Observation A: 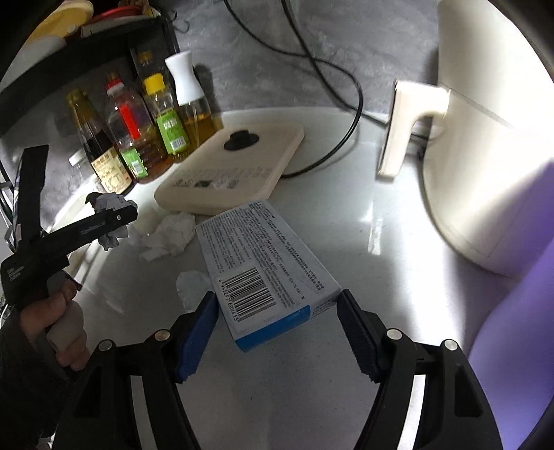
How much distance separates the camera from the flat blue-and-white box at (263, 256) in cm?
Roughly 12.9 cm.

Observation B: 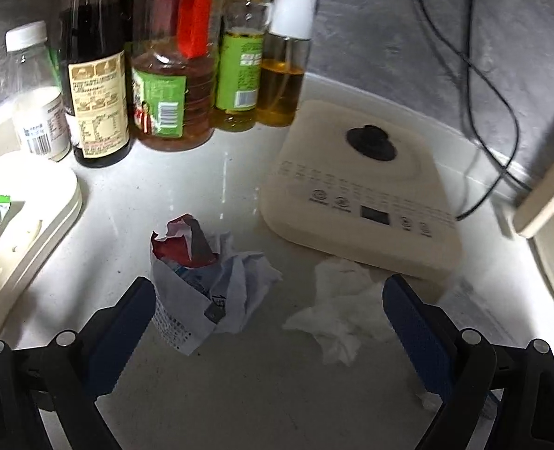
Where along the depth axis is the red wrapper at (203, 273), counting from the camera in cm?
Roughly 12.1 cm.

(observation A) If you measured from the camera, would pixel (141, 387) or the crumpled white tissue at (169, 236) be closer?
Pixel (141, 387).

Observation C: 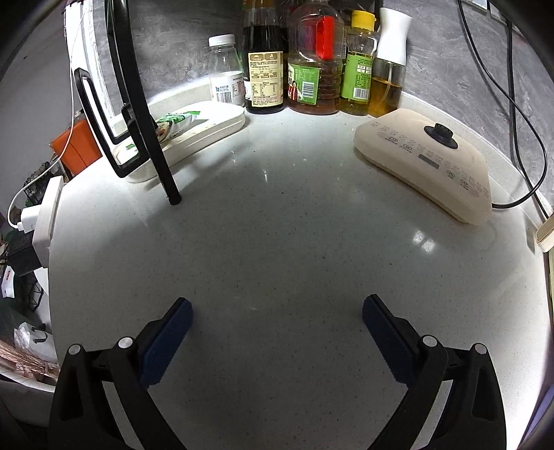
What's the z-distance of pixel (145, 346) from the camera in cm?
Roughly 6.4 cm.

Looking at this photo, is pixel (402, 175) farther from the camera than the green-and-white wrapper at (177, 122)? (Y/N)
N.

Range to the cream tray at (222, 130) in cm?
Roughly 22.6 cm.

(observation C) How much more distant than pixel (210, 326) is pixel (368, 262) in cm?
Roughly 2.3 cm.

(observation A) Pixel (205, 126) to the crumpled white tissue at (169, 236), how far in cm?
Roughly 25.0 cm.

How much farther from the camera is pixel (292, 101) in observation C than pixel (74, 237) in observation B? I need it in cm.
10.8 cm.

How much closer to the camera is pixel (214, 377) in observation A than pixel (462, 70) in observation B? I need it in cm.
14.0 cm.

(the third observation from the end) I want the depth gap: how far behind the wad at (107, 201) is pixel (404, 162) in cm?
Roughly 8.1 cm.

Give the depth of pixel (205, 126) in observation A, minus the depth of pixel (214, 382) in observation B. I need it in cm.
21.5 cm.

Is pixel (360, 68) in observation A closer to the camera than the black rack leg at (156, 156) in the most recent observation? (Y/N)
N.

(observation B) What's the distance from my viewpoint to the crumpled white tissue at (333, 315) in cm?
Roughly 16.3 cm.

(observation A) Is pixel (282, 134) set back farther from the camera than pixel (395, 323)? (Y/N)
Y.

